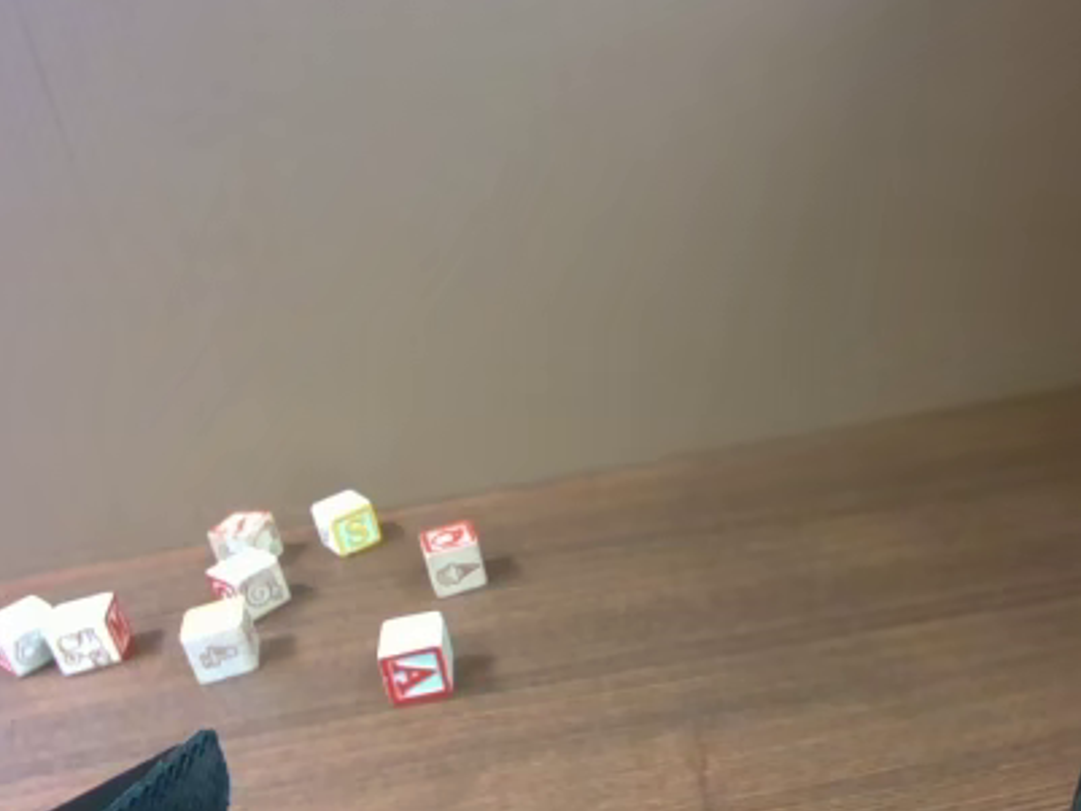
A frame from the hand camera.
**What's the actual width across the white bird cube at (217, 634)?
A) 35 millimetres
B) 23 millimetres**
A

